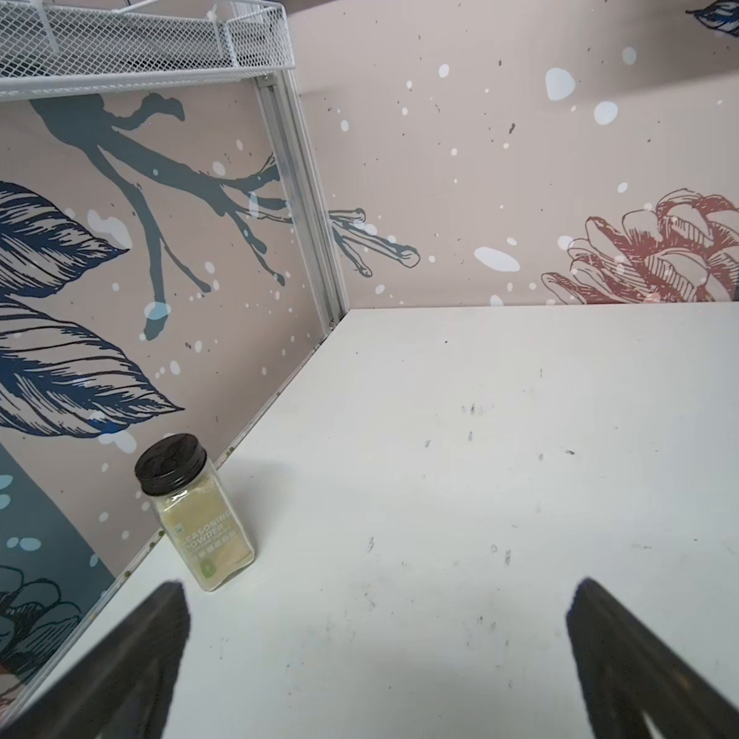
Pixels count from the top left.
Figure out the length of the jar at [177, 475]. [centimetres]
10.8cm.

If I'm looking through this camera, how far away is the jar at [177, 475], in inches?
10.5in.

